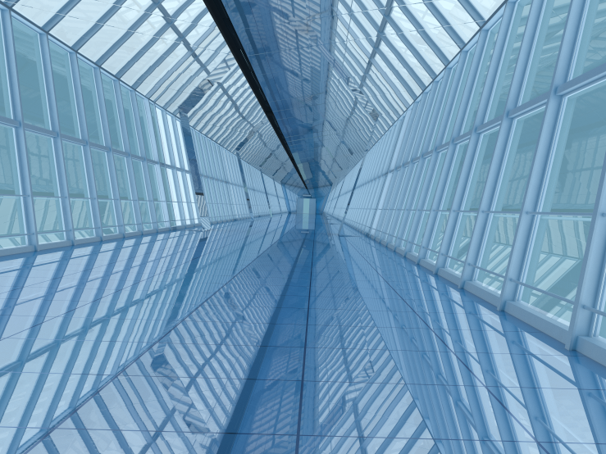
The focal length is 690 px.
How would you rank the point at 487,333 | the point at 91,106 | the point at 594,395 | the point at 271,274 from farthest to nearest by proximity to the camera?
the point at 91,106, the point at 271,274, the point at 487,333, the point at 594,395

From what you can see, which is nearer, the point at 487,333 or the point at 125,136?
the point at 487,333

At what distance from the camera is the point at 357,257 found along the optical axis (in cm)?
1464

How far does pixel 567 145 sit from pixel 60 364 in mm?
24715

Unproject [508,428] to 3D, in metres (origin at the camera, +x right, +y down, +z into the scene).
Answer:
(0.92, 0.85, 3.54)

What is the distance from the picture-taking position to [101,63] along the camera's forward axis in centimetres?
1864

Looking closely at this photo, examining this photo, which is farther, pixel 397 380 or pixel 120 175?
pixel 120 175

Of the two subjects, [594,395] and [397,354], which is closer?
[594,395]

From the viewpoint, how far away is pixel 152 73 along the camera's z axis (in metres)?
18.2

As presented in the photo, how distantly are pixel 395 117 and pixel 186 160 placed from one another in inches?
306

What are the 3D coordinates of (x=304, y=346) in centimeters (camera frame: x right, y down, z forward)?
(2, 77, 534)

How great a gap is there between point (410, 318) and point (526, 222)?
171 cm

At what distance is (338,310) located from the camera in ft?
23.3

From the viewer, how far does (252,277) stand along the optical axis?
1004 cm

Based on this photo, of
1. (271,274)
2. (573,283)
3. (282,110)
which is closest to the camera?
(271,274)

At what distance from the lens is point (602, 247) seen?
17.9 ft

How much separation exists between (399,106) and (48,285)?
17.4 meters

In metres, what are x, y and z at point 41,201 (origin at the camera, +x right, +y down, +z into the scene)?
(-10.80, -1.15, 30.66)

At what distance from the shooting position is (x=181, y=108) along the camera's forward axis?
26.1 m

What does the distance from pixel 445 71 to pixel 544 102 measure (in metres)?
9.67

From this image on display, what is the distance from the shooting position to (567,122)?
26889 millimetres

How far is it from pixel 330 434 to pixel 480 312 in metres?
4.21

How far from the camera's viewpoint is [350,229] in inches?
1023
